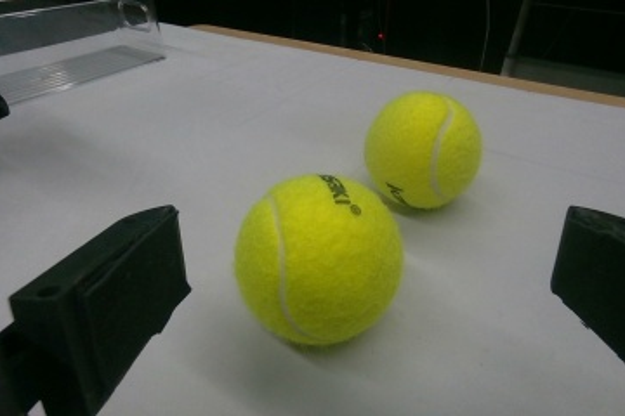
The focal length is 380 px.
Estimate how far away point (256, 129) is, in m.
0.313
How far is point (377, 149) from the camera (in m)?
0.202
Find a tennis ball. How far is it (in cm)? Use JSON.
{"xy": [316, 247], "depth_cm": 12.3}
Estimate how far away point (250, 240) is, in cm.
13.2
